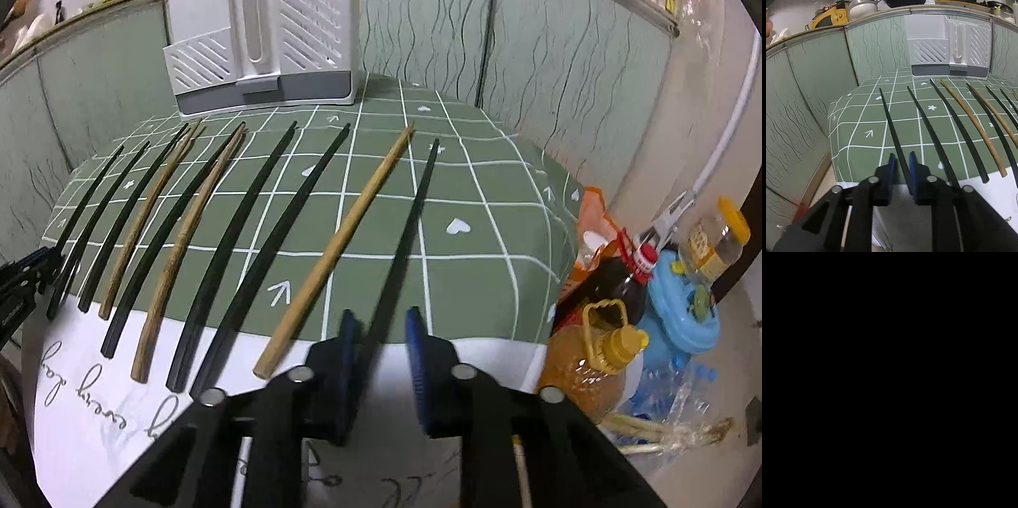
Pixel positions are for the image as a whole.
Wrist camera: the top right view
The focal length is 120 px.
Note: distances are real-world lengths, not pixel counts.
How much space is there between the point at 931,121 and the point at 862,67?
0.763m

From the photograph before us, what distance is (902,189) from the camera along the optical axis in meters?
0.104

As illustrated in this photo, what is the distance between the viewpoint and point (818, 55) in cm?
48.2

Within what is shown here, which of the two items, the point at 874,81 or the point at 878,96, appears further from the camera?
the point at 874,81

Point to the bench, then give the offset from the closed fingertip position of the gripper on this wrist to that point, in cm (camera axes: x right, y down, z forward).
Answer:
[867,116], offset (-5.3, -5.3, 7.2)

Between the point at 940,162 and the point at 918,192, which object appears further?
the point at 940,162

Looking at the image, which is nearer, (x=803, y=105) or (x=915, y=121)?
(x=915, y=121)

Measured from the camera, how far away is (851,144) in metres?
0.159

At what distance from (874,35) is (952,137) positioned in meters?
0.737

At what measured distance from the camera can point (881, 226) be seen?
0.266 feet

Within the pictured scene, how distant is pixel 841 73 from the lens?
0.687 m

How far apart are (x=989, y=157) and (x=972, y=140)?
0.114 feet

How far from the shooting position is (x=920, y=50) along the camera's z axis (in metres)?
0.247

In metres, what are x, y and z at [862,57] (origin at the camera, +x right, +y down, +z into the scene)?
(-0.207, -0.464, 0.697)

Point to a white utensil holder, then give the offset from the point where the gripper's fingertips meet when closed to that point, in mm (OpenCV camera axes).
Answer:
[948, 46], offset (126, -238, 96)

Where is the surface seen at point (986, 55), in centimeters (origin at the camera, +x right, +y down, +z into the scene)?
(25.8, -20.1, 21.1)

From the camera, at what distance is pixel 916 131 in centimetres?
15.9

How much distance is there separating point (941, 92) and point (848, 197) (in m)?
0.235

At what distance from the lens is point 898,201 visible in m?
0.095
